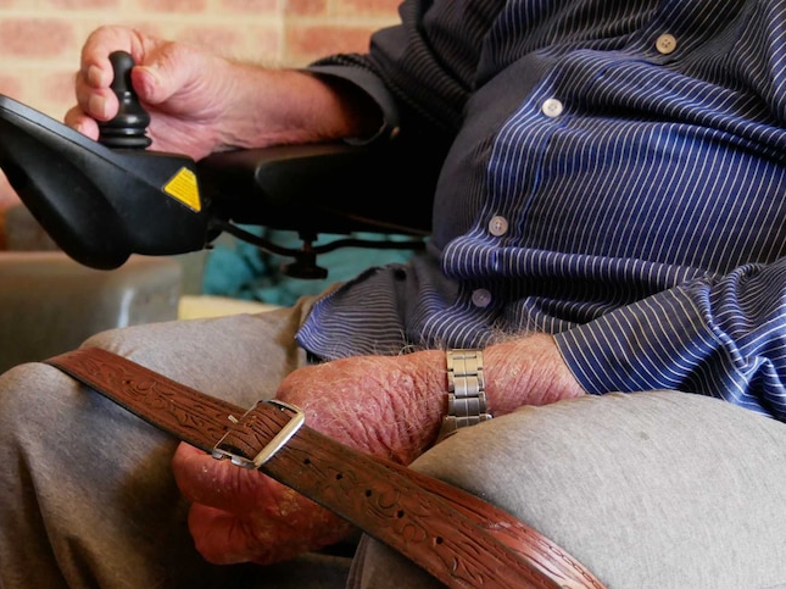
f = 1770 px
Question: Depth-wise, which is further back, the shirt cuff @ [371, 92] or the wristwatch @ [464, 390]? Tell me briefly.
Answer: The more distant is the shirt cuff.

